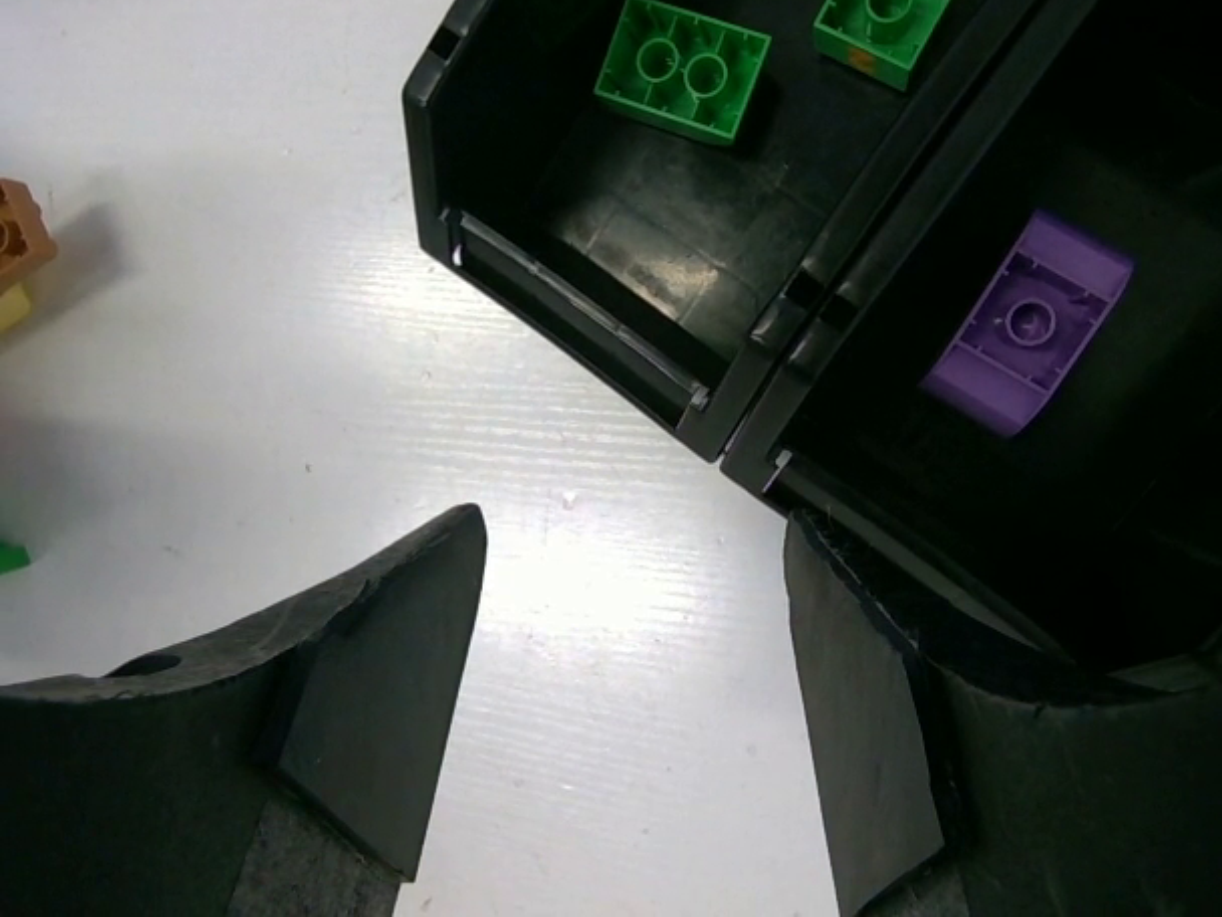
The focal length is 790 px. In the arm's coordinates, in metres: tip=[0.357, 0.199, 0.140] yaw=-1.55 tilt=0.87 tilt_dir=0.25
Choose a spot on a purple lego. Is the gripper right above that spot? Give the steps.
Purple lego: pixel (1060, 282)
Spot straight below the gripper: (721, 481)
Gap right in the picture ≈ 0.094 m
Gap up in the picture ≈ 0.058 m
Picture right, in the arm's axes = (cos(yaw), sin(yaw)) = (cos(-1.55), sin(-1.55)) = (0.021, -1.000)
Picture up, in the arm's axes = (-sin(yaw), cos(yaw)) = (1.000, 0.021)
Move = gap right * picture right + gap up * picture up = 0.094 * (0.021, -1.000) + 0.058 * (1.000, 0.021) = (0.060, -0.093) m
Goal = tip + move = (0.357, 0.199) + (0.060, -0.093) = (0.417, 0.106) m
Distance to move = sqrt(0.060^2 + (-0.093)^2) = 0.111 m
Lined up (within 0.02 m)? 0.111 >= 0.02, so no
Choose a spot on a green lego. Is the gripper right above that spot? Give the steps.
Green lego: pixel (680, 71)
Spot straight below the gripper: (721, 481)
Gap right in the picture ≈ -0.014 m
Gap up in the picture ≈ 0.125 m
Picture right, in the arm's axes = (cos(yaw), sin(yaw)) = (cos(-1.55), sin(-1.55)) = (0.021, -1.000)
Picture up, in the arm's axes = (-sin(yaw), cos(yaw)) = (1.000, 0.021)
Move = gap right * picture right + gap up * picture up = -0.014 * (0.021, -1.000) + 0.125 * (1.000, 0.021) = (0.125, 0.017) m
Goal = tip + move = (0.357, 0.199) + (0.125, 0.017) = (0.482, 0.216) m
Distance to move = sqrt(0.125^2 + 0.017^2) = 0.126 m
Lined up (within 0.02 m)? 0.126 >= 0.02, so no
